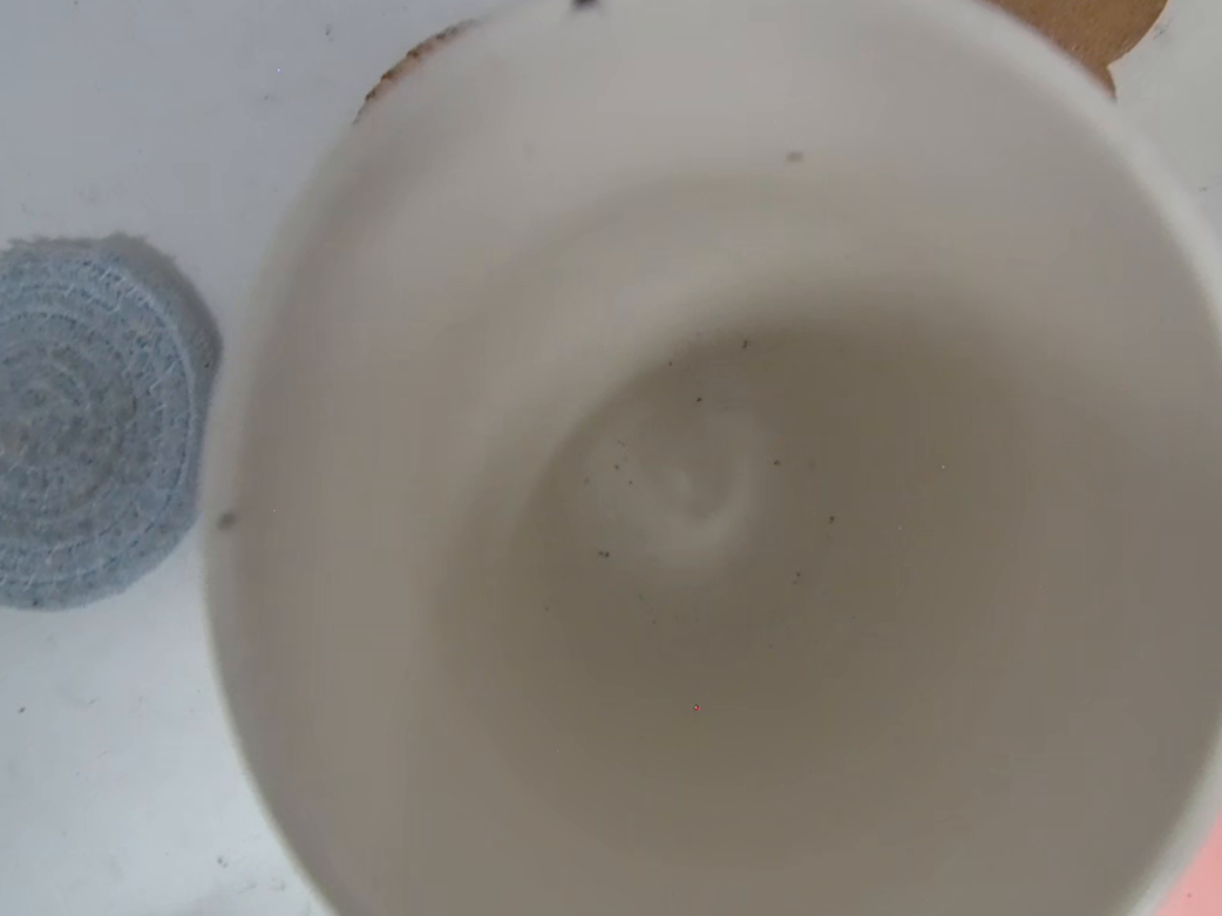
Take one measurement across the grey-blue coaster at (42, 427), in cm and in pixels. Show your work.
Real size ≈ 10.9 cm
Opposite edges: (19, 607), (72, 238)
Size in the image = √((72 − 19)² + (607 − 238)²) = 373 px
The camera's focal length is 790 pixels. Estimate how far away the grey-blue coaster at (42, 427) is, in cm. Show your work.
Distance = focal length × real size ÷ size in the image = 790 × 10.9 ÷ 373 = 23.1 cm
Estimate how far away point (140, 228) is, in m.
0.251
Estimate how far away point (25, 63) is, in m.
0.255
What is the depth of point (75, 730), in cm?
24.7
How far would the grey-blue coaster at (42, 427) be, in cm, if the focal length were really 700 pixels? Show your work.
Distance = focal length × real size ÷ size in the image = 700 × 10.9 ÷ 373 = 20.5 cm
